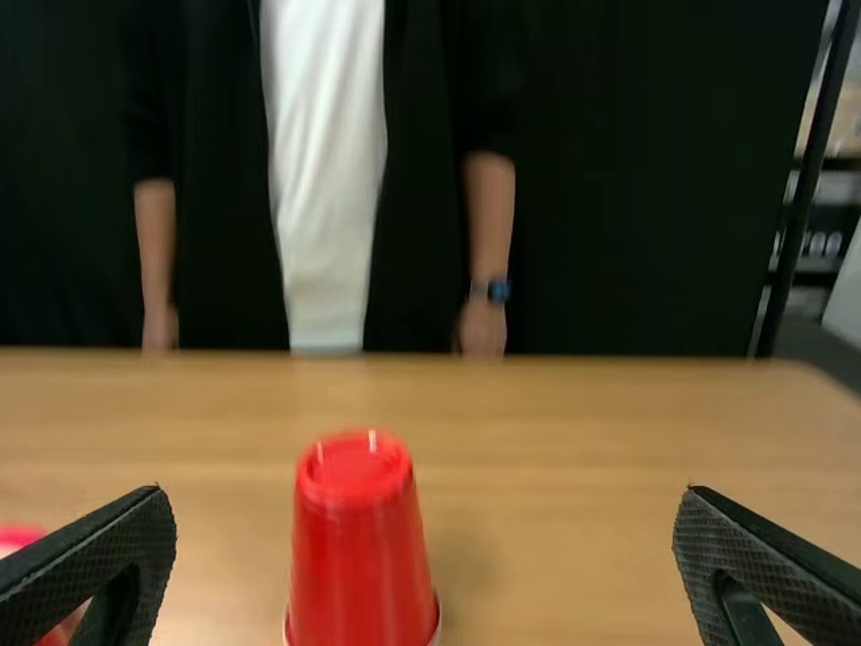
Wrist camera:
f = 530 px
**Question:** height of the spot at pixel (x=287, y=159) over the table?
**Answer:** About 23.8 cm

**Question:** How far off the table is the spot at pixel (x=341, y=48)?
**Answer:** About 36.0 cm

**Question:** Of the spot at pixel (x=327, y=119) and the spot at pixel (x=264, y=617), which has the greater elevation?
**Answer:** The spot at pixel (x=327, y=119)

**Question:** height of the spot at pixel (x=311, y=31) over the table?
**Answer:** About 37.7 cm

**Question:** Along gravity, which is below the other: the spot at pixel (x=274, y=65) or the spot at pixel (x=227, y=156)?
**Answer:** The spot at pixel (x=227, y=156)

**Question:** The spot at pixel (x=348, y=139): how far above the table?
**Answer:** About 26.1 cm

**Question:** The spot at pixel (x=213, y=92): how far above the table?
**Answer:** About 31.4 cm

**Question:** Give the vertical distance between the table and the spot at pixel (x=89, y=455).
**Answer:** About 0.0 cm

